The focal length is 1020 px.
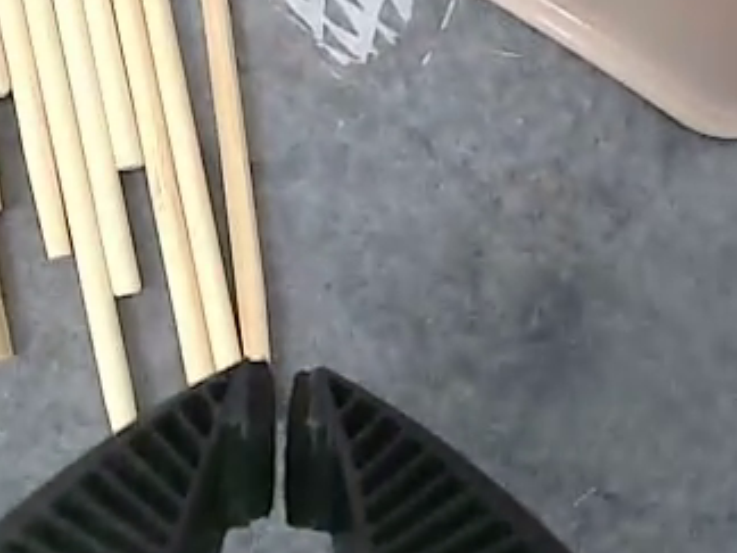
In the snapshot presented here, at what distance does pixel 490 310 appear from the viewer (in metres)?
0.210

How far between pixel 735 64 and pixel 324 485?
12.2 centimetres

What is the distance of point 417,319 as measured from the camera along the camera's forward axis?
208mm

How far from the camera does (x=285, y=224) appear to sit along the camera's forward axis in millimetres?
207

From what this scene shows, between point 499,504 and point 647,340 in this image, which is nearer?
point 499,504

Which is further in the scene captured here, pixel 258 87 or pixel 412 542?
pixel 258 87

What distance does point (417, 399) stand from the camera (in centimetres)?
20.6

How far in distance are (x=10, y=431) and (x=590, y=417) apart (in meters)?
0.114

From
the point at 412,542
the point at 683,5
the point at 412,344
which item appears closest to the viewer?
the point at 412,542

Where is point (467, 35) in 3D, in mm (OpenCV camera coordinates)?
(21, -51, 216)

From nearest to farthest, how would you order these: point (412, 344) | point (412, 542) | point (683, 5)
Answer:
point (412, 542), point (683, 5), point (412, 344)

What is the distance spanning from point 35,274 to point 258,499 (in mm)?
97

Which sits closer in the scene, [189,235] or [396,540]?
[396,540]

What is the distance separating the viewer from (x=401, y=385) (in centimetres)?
20.6

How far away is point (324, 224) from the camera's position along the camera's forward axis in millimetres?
208

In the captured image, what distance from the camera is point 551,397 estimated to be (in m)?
0.209

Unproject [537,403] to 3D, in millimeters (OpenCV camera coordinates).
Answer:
(34, 26, 209)

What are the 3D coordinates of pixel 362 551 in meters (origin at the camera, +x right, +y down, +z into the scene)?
(-0.001, 0.026, 0.100)

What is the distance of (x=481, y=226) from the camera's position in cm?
21.1

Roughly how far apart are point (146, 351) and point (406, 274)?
2.12 inches

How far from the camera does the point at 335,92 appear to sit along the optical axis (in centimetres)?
21.1

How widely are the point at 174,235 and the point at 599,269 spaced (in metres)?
0.087

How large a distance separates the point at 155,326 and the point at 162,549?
0.107 metres
